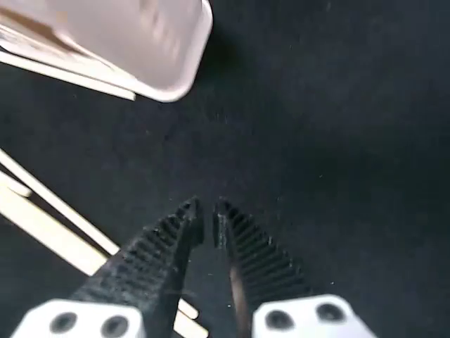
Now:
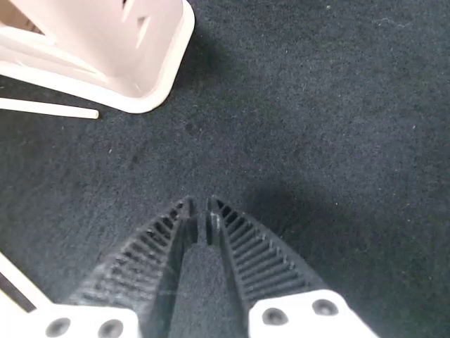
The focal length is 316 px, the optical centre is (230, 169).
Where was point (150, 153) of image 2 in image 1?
[178, 135]
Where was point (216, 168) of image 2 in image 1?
[232, 148]
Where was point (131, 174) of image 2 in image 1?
[164, 152]
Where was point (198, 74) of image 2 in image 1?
[216, 66]
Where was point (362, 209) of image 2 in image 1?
[341, 181]
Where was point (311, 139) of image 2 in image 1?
[307, 125]
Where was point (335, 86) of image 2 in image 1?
[330, 80]
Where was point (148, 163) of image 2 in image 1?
[177, 143]
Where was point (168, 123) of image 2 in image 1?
[192, 110]
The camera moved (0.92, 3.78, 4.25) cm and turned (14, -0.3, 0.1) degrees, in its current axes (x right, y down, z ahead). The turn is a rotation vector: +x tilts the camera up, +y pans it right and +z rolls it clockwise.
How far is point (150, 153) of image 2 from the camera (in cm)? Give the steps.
Same point in image 1: (178, 135)
Lens distortion: small
Corrected for the turn = (178, 135) rotated by (-14, 0.3, -0.1) degrees = (180, 213)
Disparity in y = 213 - 153 = 60 px
Pixels from centre = 213 - 169 = 44 px
Depth = (focal length * move down - pixels from centre * move ahead) / disparity = (316 * 3.78 - 44 * 4.25) / 60 = (1194.48 - 187) / 60 = 1007.48 / 60 = 16.8 cm
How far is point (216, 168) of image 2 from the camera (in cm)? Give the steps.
Same point in image 1: (232, 148)
Lens distortion: small
Corrected for the turn = (232, 148) rotated by (-14, 0.3, -0.1) degrees = (234, 226)
Disparity in y = 226 - 168 = 58 px
Pixels from centre = 226 - 169 = 57 px
Depth = (focal length * move down - pixels from centre * move ahead) / disparity = (316 * 3.78 - 57 * 4.25) / 58 = (1194.48 - 242.25) / 58 = 952.23 / 58 = 16.4 cm
